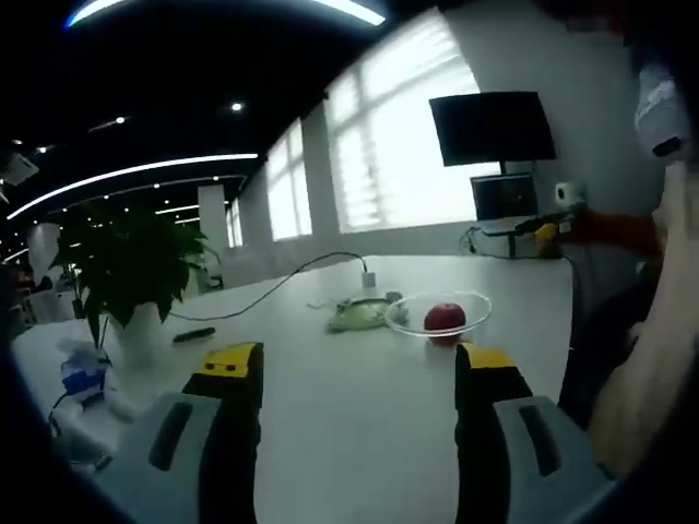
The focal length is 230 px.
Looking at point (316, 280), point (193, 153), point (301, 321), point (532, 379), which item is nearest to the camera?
point (532, 379)

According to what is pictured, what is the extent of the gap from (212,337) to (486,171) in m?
1.557

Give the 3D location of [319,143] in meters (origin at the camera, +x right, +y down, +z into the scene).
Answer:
(-0.465, -1.304, 2.595)

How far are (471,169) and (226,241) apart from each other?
16.394ft

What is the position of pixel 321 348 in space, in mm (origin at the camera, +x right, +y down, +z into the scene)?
(-63, 174, 379)

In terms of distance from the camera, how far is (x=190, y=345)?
1.268 ft

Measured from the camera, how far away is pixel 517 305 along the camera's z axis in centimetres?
39.1

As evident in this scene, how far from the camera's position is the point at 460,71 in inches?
45.63

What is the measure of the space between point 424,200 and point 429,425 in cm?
162.8

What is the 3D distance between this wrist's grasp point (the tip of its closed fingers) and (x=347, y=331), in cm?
33.6

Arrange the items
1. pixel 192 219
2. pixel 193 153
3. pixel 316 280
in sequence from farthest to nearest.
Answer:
pixel 192 219 > pixel 193 153 > pixel 316 280

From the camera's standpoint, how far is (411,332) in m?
0.275

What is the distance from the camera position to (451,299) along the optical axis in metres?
0.390

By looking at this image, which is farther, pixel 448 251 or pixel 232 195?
pixel 232 195

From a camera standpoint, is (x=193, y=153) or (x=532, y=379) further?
(x=193, y=153)

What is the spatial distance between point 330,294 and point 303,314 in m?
0.180

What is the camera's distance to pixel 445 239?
5.092 feet

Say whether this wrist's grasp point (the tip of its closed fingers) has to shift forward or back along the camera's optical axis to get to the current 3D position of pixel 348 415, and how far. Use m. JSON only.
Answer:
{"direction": "forward", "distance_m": 0.085}

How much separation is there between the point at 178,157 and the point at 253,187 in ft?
6.781

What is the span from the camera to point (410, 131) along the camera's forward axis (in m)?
1.627

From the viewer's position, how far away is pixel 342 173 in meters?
2.339

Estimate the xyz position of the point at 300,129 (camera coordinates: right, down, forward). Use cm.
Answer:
(-80.5, -171.8, 290.5)

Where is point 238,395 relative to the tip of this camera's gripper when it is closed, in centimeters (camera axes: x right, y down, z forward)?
(-4.1, 0.4, -6.0)

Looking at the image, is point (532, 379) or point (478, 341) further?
point (478, 341)

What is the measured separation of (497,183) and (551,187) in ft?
1.133

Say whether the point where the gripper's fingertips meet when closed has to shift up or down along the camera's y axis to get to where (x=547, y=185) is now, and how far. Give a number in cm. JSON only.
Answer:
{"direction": "up", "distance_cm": 39.7}

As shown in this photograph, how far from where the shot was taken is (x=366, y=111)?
194.1 centimetres
